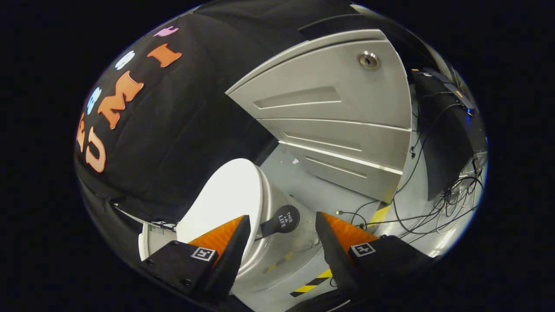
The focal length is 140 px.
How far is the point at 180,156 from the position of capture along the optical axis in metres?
0.871

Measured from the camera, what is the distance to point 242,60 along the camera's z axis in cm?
79.8

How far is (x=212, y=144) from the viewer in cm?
100.5

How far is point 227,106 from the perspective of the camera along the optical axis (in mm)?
939

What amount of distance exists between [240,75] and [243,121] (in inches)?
17.58

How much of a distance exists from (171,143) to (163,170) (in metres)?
0.263

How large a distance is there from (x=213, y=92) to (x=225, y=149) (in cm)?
53.4

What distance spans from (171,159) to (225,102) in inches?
25.16

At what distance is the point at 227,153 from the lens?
3.681ft

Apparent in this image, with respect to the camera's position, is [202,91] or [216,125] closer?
[202,91]

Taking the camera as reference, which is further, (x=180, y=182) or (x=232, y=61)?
(x=180, y=182)

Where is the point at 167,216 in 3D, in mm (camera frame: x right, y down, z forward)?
(-1119, 621, 952)

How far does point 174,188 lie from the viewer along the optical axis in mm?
928

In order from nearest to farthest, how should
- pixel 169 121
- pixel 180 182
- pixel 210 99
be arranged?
pixel 169 121
pixel 210 99
pixel 180 182

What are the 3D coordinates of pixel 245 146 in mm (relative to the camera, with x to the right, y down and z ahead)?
(-314, -154, 1194)

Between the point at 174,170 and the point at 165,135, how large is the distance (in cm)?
32.7

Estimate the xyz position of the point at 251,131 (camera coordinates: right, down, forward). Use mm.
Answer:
(-253, -295, 1165)

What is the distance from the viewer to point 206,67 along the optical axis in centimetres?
67.7

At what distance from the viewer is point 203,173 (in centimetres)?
105.4

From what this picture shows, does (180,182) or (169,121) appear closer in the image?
(169,121)

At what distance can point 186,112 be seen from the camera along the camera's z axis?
0.763 meters

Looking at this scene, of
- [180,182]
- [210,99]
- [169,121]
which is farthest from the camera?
[180,182]

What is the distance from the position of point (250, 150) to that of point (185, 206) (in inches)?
34.71
